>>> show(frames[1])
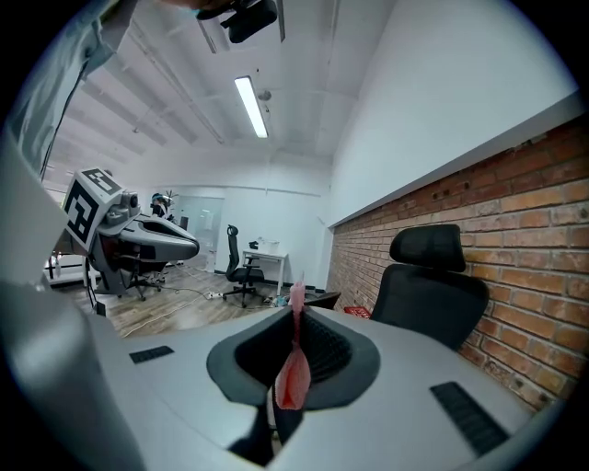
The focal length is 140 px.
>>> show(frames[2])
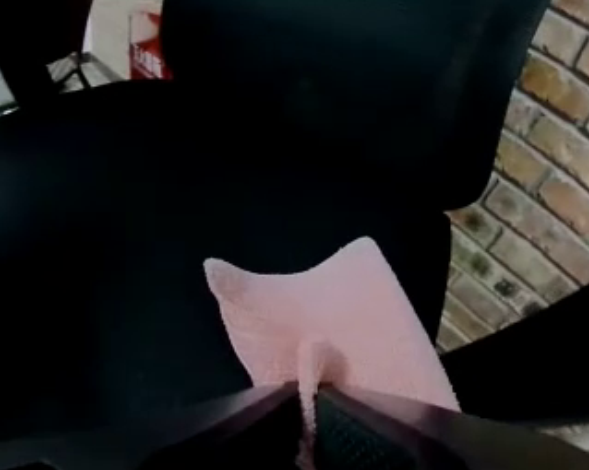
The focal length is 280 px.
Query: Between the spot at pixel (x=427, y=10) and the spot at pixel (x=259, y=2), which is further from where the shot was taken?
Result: The spot at pixel (x=259, y=2)
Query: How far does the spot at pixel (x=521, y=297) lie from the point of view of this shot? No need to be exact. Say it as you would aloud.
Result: Forty centimetres
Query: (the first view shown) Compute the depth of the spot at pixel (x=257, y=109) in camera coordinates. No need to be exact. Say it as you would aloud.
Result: One hundred sixty-seven centimetres
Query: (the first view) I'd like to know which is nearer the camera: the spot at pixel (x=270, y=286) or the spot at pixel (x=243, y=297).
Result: The spot at pixel (x=243, y=297)
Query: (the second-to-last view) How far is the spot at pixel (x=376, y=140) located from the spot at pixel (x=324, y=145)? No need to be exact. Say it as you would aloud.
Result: Two hundred twenty-eight centimetres
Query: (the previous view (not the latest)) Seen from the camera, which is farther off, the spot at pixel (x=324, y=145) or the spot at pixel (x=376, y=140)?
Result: The spot at pixel (x=324, y=145)
